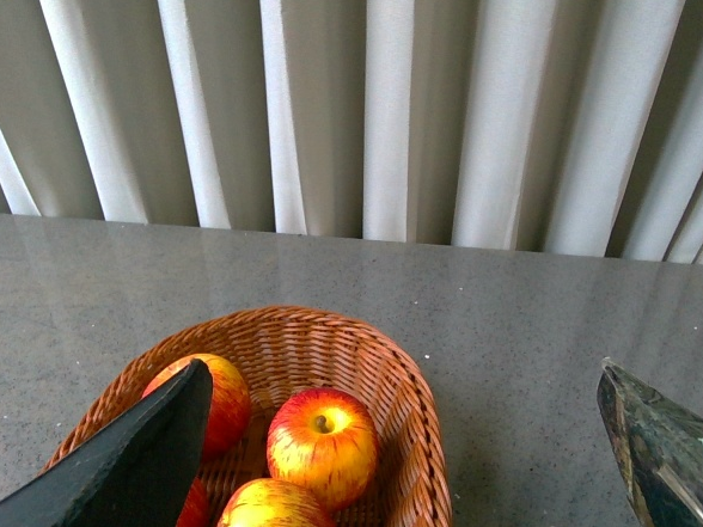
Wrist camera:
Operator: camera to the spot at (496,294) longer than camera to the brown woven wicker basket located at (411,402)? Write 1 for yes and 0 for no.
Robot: 1
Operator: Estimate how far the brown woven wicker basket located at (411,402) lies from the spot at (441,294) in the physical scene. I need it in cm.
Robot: 26.2
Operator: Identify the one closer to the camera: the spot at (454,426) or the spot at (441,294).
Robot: spot at (454,426)
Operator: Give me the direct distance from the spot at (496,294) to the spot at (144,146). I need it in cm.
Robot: 52.4
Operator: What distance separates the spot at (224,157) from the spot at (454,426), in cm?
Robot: 45.8
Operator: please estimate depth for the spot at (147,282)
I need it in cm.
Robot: 59.3
